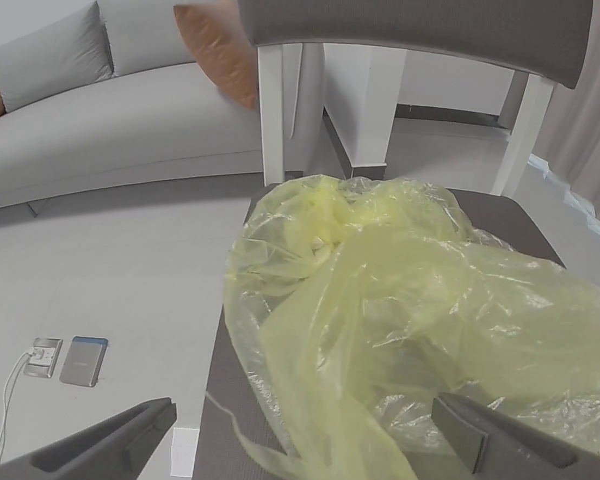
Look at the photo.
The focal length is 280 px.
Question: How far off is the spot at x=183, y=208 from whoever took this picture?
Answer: Estimated at 1.009 meters.

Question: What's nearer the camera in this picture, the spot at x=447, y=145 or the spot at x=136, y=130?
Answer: That's the spot at x=136, y=130.

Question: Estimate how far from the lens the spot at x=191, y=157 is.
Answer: The spot at x=191, y=157 sits about 0.869 meters away.

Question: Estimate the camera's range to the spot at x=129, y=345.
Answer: 0.626 meters from the camera.

